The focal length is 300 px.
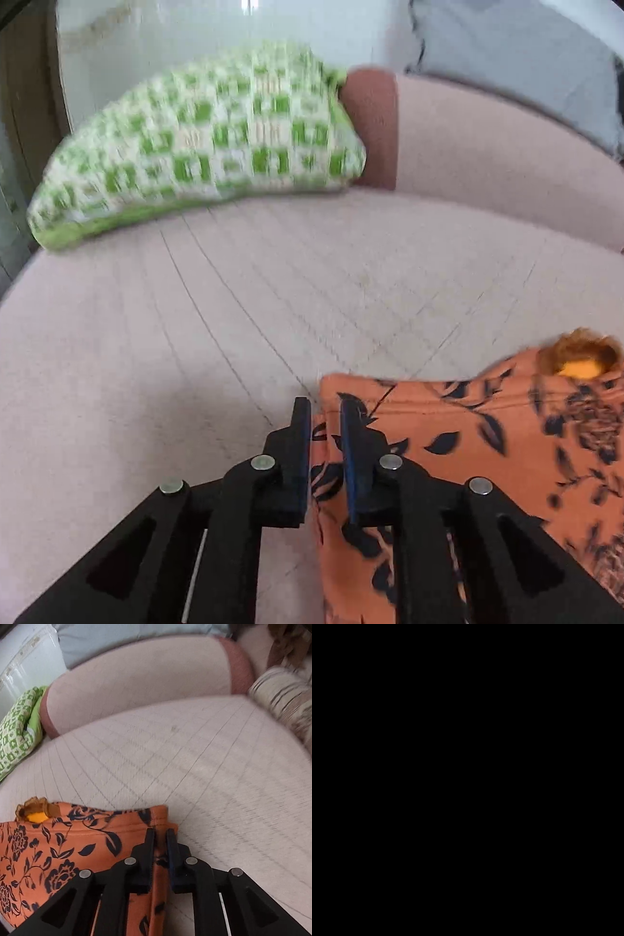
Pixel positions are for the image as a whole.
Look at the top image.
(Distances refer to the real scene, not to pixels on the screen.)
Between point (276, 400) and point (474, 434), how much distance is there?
13.2 cm

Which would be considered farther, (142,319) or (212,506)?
(142,319)

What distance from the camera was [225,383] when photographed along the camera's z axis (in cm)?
20.6

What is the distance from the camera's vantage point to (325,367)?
0.22m

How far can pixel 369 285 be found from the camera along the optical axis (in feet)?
0.95

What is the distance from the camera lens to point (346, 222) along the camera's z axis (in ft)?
1.25

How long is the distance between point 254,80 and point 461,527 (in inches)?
18.93

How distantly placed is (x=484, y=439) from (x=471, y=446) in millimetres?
11

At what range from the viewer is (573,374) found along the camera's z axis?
17.6 cm

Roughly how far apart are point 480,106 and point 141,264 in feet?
2.07

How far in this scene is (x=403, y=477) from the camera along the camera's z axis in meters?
0.07

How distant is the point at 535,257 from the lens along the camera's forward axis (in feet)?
1.18

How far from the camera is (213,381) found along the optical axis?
0.21 metres

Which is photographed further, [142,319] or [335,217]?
[335,217]

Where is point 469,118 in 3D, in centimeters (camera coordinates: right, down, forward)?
(28.5, -36.9, 40.8)

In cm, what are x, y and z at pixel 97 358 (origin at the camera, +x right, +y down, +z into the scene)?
(-19.7, 3.9, 21.8)

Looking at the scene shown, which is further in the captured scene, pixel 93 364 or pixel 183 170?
pixel 183 170
